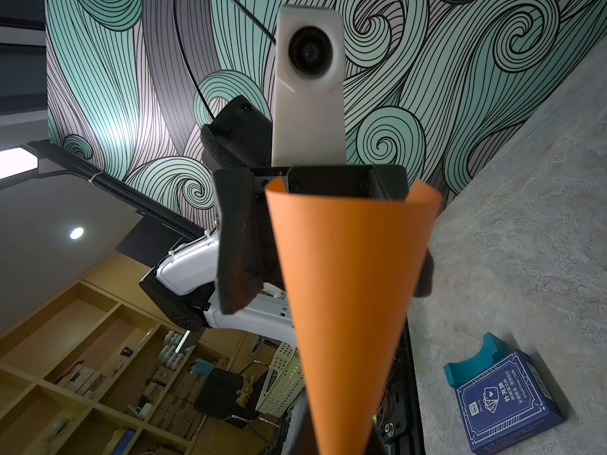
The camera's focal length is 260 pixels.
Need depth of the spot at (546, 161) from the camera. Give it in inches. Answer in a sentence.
The spot at (546, 161) has a depth from the camera of 13.2 inches.
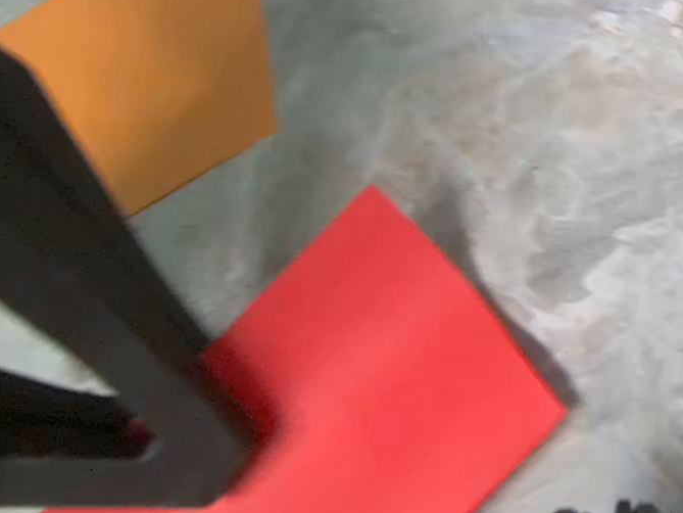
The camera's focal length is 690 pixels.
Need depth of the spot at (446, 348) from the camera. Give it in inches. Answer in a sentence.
The spot at (446, 348) has a depth from the camera of 5.1 inches.
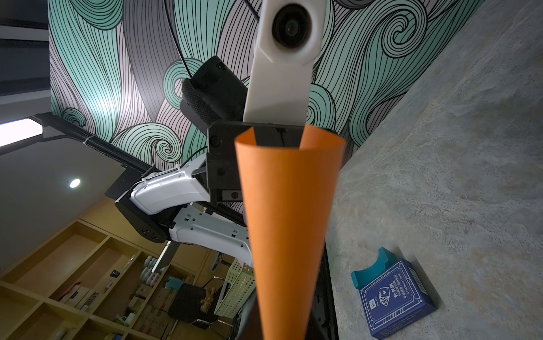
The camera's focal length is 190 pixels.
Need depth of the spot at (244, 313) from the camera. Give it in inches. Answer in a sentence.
The spot at (244, 313) has a depth from the camera of 2.5 inches.
